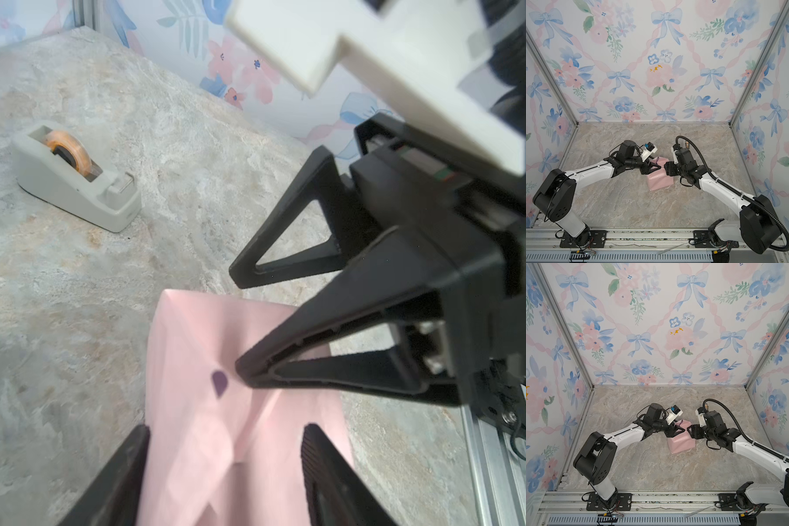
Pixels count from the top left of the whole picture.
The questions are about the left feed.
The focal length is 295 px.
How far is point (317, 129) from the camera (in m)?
0.574
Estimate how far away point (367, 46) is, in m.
0.072
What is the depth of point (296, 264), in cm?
17.0
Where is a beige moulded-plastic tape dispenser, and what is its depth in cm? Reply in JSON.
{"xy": [75, 178], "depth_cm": 28.5}
